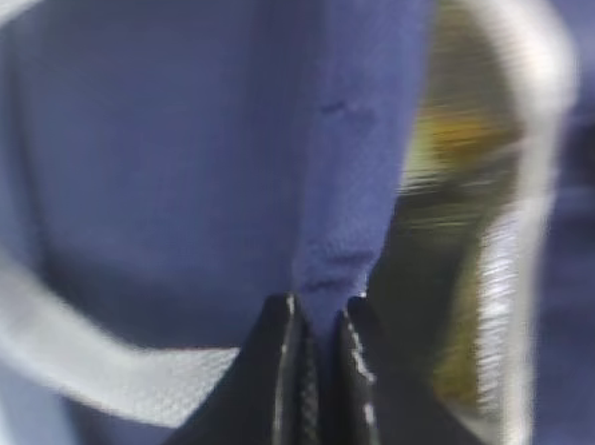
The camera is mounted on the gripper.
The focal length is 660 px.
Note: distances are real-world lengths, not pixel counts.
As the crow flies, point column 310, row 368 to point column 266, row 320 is one centimetre.
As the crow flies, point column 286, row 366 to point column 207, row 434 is two centimetres.
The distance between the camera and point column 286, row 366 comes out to nine centimetres.
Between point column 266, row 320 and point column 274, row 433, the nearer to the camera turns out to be point column 274, row 433.
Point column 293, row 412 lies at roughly eight centimetres from the camera.
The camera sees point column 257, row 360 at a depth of nine centimetres.
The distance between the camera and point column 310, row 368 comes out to ten centimetres.
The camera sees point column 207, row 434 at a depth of eight centimetres.
